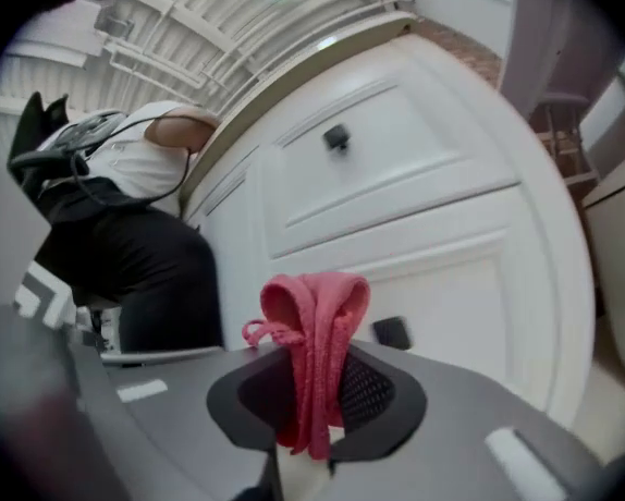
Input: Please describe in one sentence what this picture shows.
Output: A wide-angle view from a gripper shows its black jaws holding a folded pink cloth in front of white cabinetry with dark knobs, with a person in a white top and black trousers standing at the left.
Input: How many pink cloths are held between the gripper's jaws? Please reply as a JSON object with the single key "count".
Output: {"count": 1}
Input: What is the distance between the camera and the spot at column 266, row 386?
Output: Approx. 5.9 centimetres
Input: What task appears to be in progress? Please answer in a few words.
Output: Picking up or moving a cloth
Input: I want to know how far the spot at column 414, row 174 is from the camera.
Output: Approx. 12.8 centimetres
